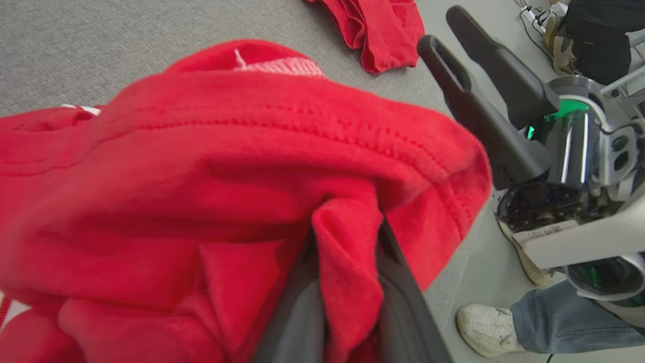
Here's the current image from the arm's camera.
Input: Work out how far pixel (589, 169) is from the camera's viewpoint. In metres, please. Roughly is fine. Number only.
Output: 0.12
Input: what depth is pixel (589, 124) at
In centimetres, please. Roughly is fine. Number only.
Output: 14
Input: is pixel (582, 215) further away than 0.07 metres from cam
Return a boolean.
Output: true
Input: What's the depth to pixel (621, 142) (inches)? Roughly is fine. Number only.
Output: 5
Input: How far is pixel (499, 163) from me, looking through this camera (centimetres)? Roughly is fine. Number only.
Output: 13
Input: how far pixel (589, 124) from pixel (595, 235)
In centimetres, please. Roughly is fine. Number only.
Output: 5
